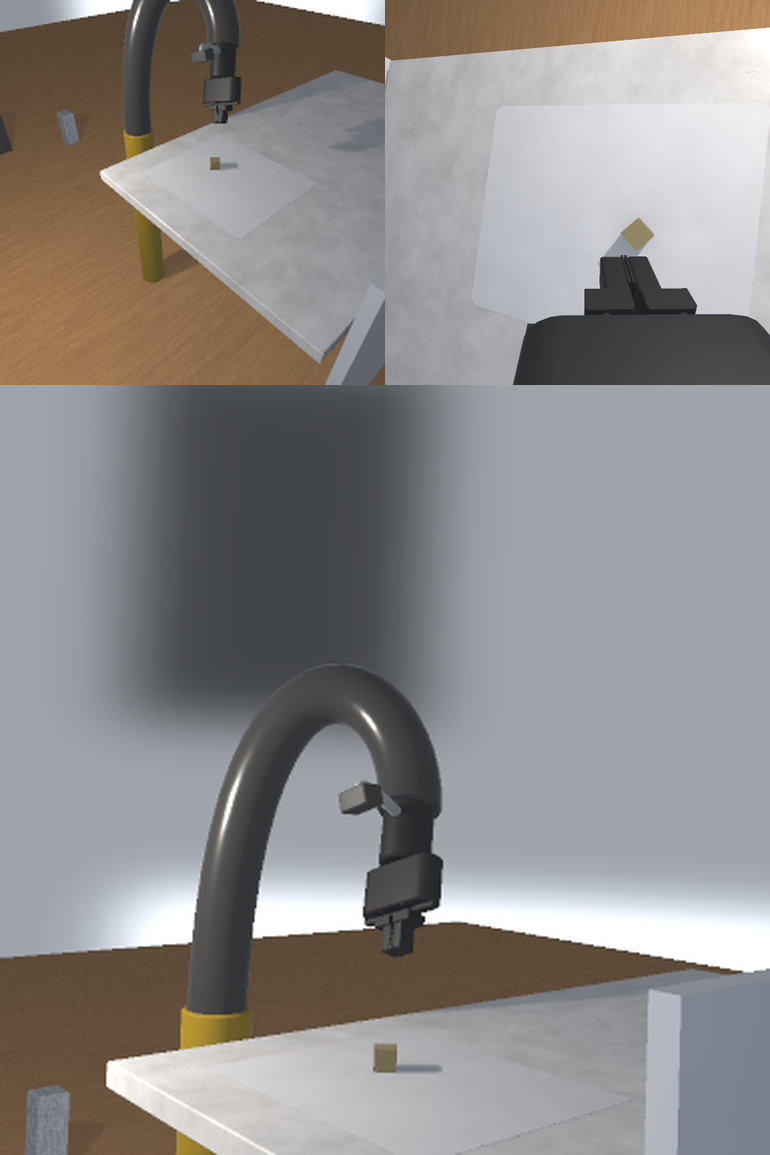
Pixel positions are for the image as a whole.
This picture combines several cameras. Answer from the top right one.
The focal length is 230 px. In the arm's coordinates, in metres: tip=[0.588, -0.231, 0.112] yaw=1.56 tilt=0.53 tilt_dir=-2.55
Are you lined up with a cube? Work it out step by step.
Cube: pixel (637, 234)
Spot straight below the gripper: (635, 245)
Offset right in the picture ≈ 0.003 m
Offset up in the picture ≈ 0.012 m
Picture right, in the arm's axes = (cos(yaw), sin(yaw)) = (cos(1.56), sin(1.56)) = (0.011, 1.000)
Picture up, in the arm's axes = (-sin(yaw), cos(yaw)) = (-1.000, 0.011)
Move = offset right × picture right + offset up × picture up = 0.003 × (0.011, 1.000) + 0.012 × (-1.000, 0.011) = (-0.012, 0.003) m
Goal = tip + move = (0.588, -0.231) + (-0.012, 0.003) = (0.576, -0.228) m
Distance to move = √((-0.012)² + 0.003²) = 0.012 m
Lined up (within 0.02 m)? 0.012 < 0.02, so yes
